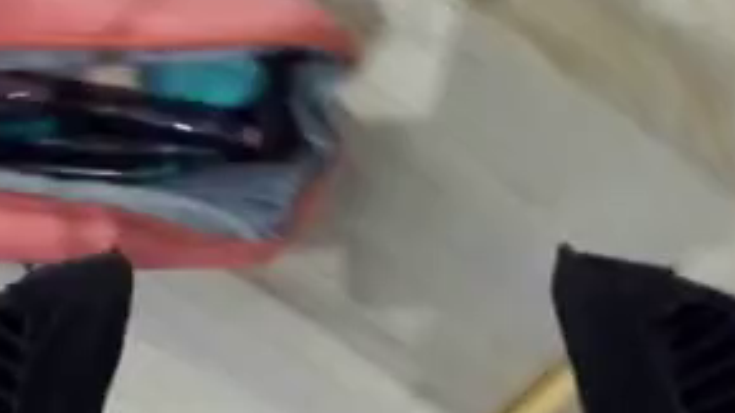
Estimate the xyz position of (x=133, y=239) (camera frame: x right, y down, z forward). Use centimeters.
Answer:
(-6.9, 1.0, 27.0)

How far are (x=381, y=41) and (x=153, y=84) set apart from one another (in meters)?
0.082

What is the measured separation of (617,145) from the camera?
33.9 centimetres

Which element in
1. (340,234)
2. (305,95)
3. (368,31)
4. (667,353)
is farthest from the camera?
(340,234)

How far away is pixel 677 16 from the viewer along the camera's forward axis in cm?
32.5

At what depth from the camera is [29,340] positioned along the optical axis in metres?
0.147

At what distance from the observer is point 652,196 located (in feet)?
1.131

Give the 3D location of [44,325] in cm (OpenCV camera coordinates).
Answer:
(-5.4, 2.0, 15.2)

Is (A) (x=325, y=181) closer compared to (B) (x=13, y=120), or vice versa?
(B) (x=13, y=120)

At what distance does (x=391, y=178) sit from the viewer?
1.134ft

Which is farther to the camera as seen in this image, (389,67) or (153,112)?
(389,67)

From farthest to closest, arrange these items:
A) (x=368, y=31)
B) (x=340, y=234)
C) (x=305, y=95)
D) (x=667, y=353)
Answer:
(x=340, y=234), (x=368, y=31), (x=305, y=95), (x=667, y=353)

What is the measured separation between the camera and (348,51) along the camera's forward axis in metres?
0.291

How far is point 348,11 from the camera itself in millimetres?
328

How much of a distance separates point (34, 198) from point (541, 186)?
0.179 meters

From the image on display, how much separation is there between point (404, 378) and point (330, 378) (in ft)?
0.096

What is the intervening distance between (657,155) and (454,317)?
97mm

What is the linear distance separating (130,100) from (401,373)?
0.152 m

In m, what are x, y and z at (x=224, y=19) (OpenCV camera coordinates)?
(-0.043, -0.056, 0.274)

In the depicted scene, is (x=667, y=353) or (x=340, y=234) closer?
(x=667, y=353)

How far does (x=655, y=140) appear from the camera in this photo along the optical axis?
33.8 cm

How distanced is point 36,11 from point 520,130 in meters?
0.171

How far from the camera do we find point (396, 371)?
37.0 cm
